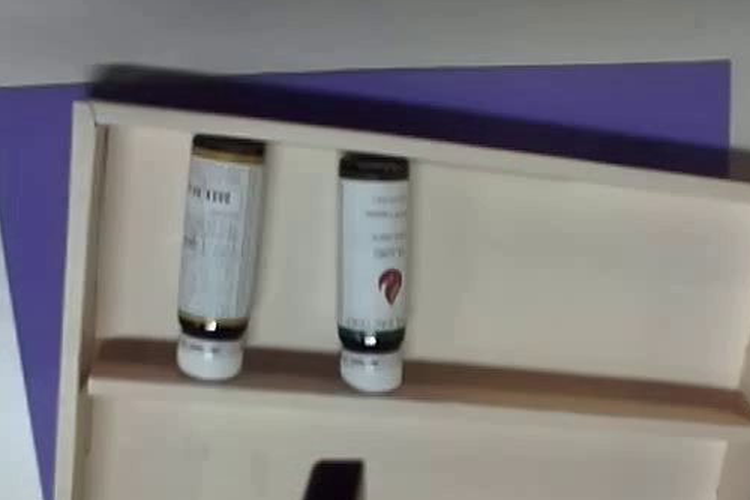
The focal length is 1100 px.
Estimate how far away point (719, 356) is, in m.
0.44
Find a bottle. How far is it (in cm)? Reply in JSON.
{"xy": [224, 161], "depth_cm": 36.9}
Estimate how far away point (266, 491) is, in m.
0.43
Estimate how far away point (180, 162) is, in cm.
38.1
